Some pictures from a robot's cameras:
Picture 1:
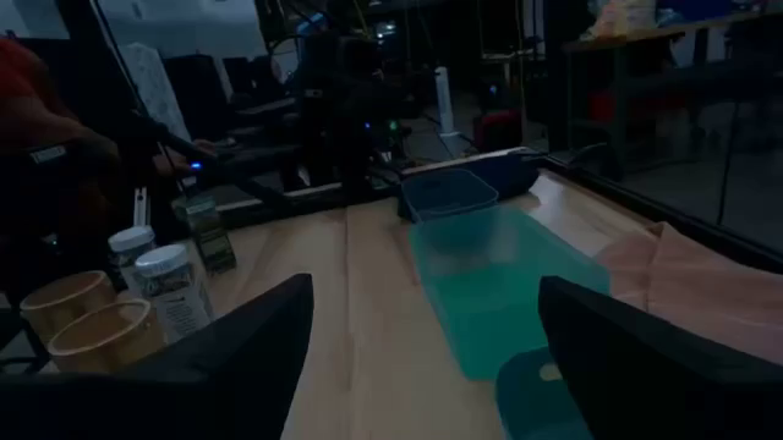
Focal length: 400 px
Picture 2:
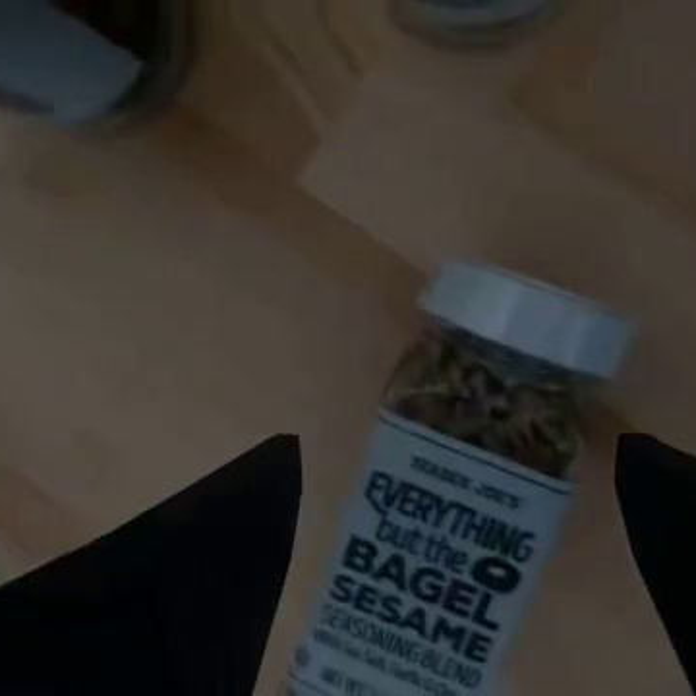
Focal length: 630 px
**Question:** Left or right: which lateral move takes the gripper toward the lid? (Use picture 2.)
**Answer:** right

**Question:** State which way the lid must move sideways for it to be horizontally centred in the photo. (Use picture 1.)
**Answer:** right

